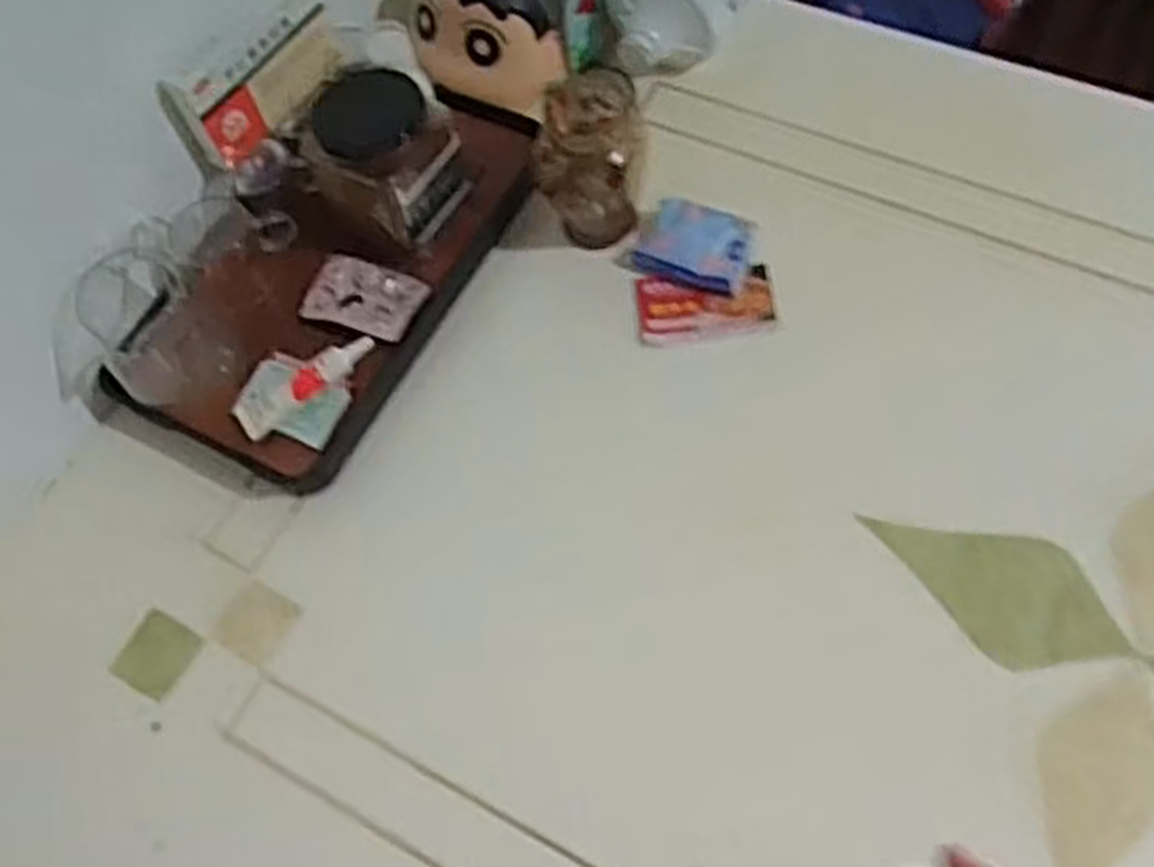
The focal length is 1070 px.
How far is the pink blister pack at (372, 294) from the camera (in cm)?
71.0
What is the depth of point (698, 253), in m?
0.72
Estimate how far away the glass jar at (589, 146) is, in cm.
71.2
